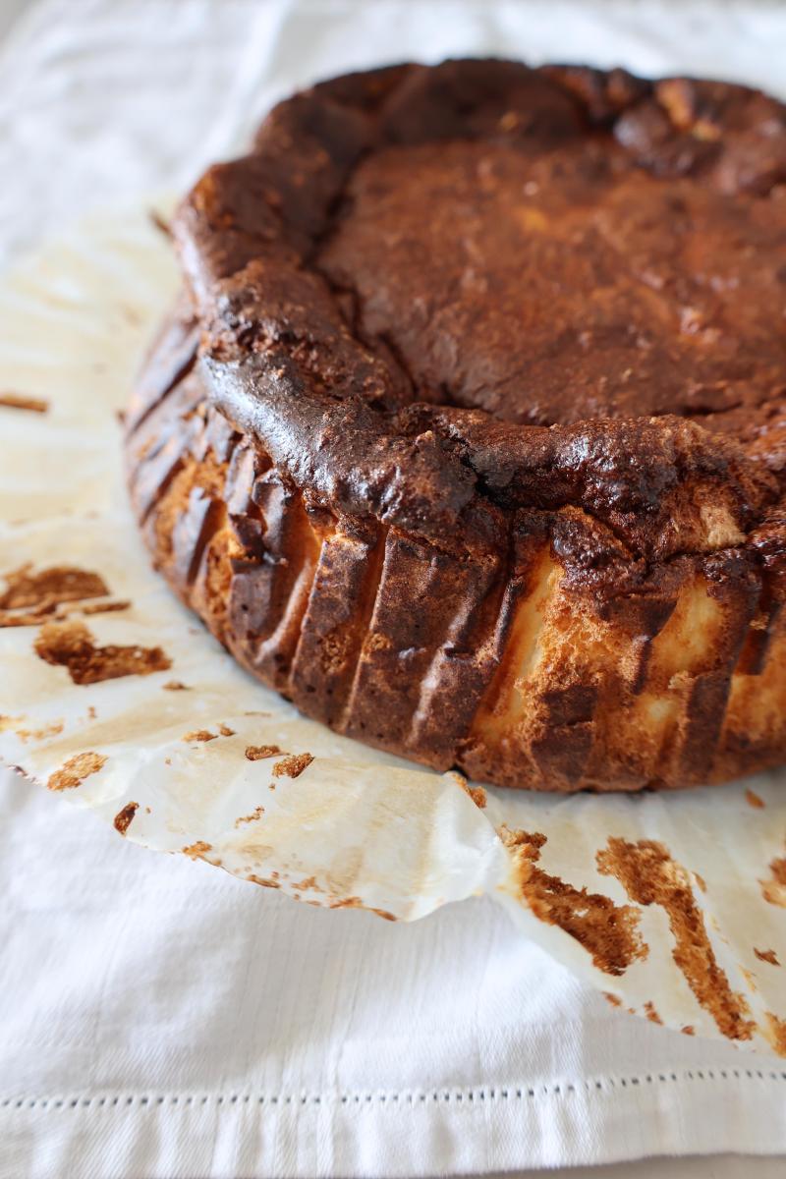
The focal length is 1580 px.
> Compute the depth of the cake crumb on paper at pixel (684, 926) in camera coordinates. Use inches. Answer in JSON.
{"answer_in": 13}
